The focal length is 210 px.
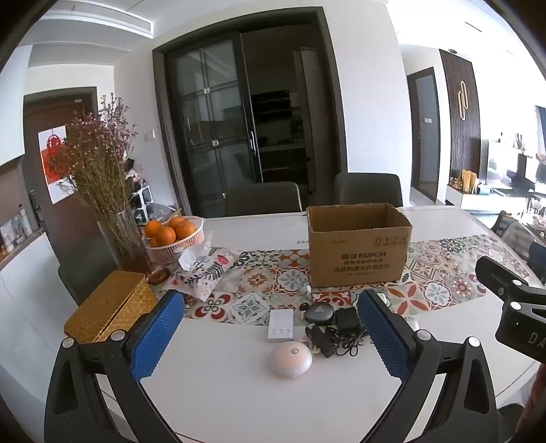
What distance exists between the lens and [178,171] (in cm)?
180.8

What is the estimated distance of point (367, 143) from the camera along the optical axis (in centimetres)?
143.4

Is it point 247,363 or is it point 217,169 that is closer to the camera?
point 247,363

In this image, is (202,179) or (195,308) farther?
(202,179)

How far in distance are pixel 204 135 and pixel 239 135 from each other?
13.24 inches

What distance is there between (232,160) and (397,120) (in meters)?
1.470

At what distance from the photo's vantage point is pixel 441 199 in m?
2.314

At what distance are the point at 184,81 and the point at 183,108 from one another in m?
0.271

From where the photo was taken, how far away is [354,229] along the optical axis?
1.754 ft

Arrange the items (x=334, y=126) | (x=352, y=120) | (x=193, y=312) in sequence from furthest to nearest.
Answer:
(x=334, y=126)
(x=352, y=120)
(x=193, y=312)

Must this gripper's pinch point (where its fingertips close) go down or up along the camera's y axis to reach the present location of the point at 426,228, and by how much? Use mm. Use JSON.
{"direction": "up", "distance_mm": 47}

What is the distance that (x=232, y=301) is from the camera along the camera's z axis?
48.5 cm

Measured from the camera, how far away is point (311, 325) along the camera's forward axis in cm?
36.3

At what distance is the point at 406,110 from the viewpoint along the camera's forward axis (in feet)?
4.032

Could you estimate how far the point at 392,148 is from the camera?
1410 millimetres

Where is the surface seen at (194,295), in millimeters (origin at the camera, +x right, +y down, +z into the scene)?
(-181, 151, 460)

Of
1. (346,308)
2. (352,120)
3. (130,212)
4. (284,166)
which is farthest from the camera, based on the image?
(284,166)

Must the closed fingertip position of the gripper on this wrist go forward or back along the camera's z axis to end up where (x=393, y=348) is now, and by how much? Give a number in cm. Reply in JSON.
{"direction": "back", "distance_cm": 6.4}

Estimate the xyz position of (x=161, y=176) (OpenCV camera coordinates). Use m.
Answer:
(-1.066, -0.539, 1.805)

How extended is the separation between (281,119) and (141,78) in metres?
1.846

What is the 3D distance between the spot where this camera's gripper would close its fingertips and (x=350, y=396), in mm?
284

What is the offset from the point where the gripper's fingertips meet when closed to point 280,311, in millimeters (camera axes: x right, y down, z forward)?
(21, 132, 286)

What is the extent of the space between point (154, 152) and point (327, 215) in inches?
73.80

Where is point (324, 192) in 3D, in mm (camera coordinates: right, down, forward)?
(502, -370, 1899)

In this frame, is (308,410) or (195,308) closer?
(308,410)

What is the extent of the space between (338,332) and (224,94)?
186.6 cm

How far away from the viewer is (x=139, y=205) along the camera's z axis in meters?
1.751
